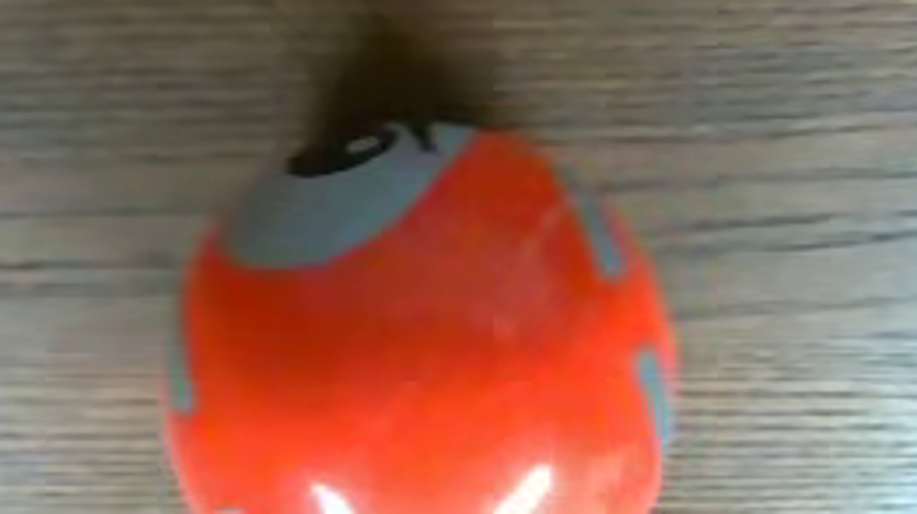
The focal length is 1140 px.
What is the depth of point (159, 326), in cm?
16.7
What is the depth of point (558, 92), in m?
0.16
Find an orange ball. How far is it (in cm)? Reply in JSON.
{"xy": [428, 361], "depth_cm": 11.0}
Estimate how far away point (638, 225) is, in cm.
16.6
